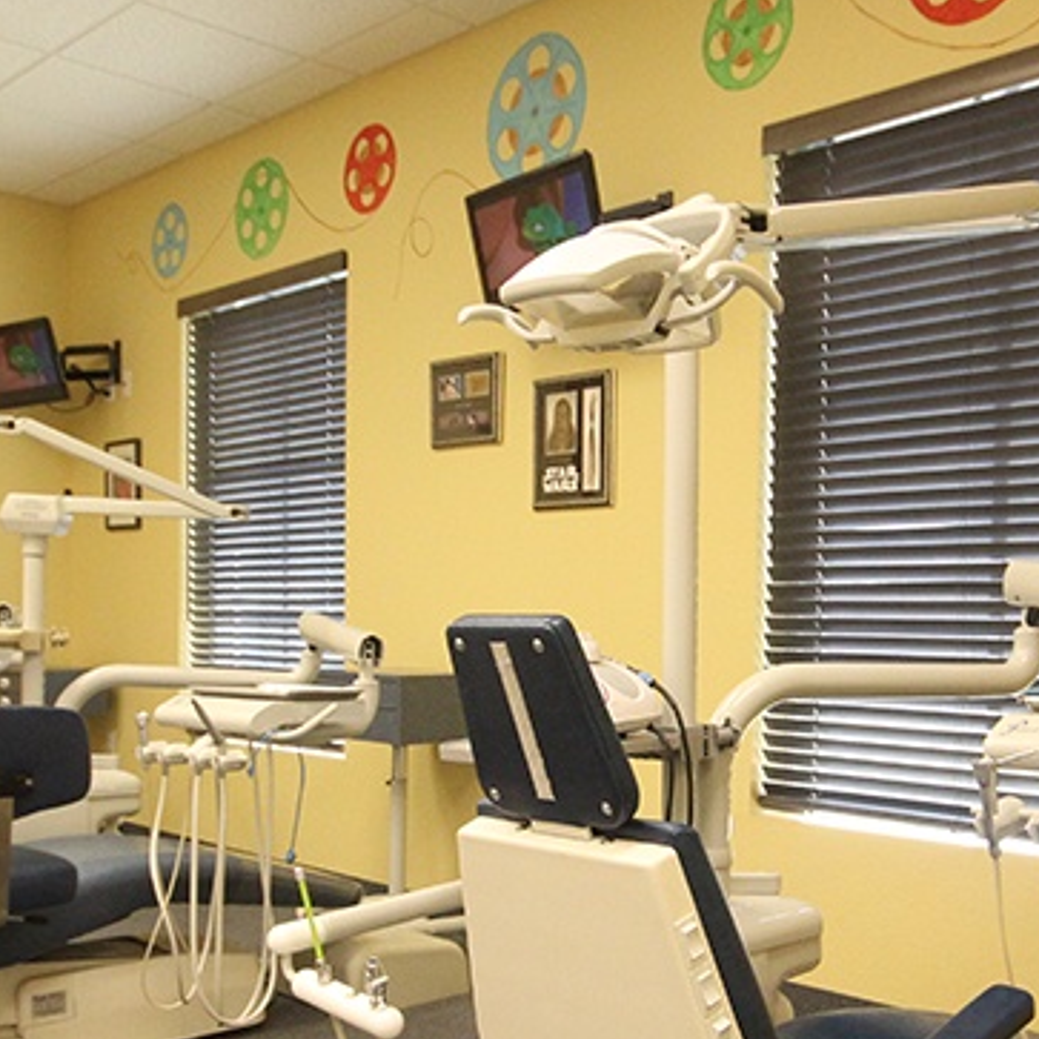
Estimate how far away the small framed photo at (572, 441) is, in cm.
381.6
